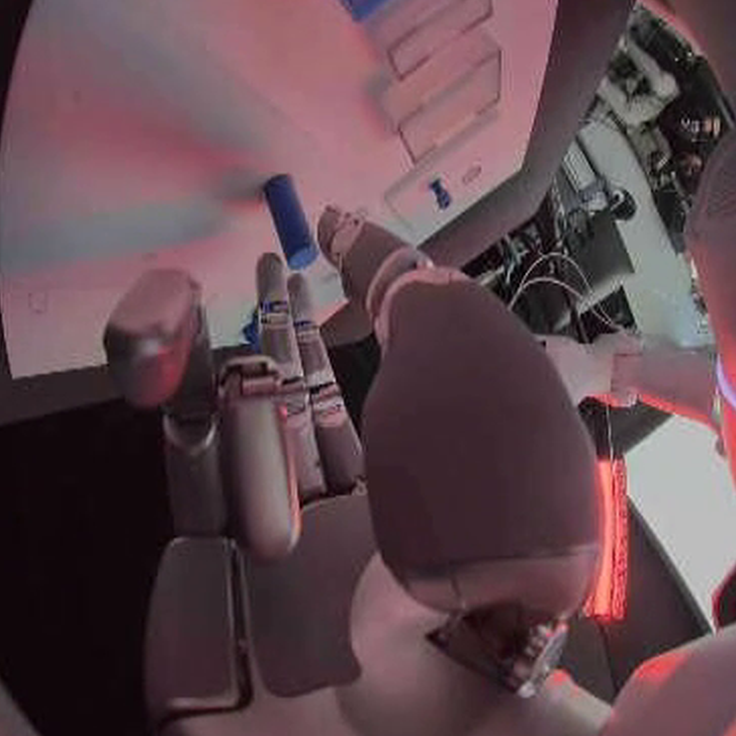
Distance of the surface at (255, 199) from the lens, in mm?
Close to 134 mm.
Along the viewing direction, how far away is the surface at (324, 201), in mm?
It's 172 mm away.
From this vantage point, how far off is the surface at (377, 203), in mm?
Approximately 209 mm.
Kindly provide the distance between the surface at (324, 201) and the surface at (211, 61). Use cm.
Roughly 11.3 cm.
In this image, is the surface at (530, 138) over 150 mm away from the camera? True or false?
true
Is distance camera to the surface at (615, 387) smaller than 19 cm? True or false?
false
